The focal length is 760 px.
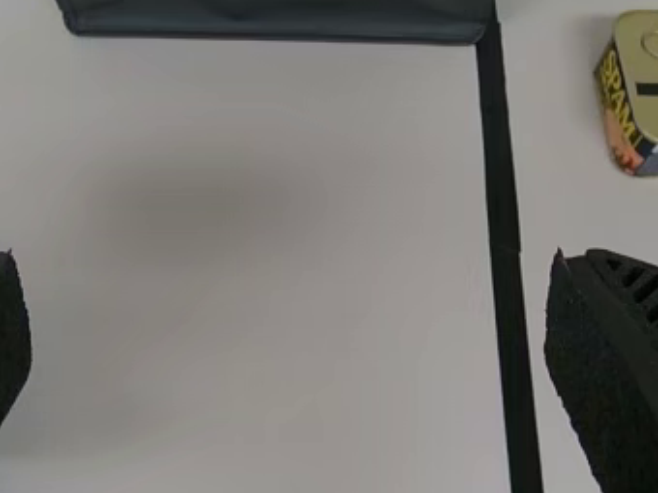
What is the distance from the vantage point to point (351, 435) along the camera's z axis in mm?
428

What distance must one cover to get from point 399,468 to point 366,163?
19.3cm

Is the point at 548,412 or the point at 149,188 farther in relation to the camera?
the point at 149,188

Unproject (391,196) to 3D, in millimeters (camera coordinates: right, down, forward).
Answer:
(40, -32, 487)

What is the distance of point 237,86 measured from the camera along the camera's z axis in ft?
1.71

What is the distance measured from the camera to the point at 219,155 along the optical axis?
0.50 meters

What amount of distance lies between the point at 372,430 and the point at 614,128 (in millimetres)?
248

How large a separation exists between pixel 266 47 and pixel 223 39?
3.1cm

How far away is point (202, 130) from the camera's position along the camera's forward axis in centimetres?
50.8

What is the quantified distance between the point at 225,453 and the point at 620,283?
1.163ft

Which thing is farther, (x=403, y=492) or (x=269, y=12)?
(x=269, y=12)

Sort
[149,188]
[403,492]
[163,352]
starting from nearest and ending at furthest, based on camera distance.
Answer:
[403,492] → [163,352] → [149,188]

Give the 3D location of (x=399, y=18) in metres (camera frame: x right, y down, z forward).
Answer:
(0.049, -0.158, 0.521)

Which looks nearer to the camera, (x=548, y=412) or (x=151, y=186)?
(x=548, y=412)

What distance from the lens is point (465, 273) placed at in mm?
466

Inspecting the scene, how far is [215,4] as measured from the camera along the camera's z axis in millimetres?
516

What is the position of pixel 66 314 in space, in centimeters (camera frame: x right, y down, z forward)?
(-15.6, 4.0, 45.7)

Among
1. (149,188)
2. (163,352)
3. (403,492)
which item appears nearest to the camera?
(403,492)

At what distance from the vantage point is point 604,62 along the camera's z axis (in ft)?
1.64

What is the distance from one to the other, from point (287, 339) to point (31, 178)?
199 mm

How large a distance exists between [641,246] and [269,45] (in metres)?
0.28

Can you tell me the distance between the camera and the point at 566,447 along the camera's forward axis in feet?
1.39

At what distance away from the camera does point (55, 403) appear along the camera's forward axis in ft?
1.43
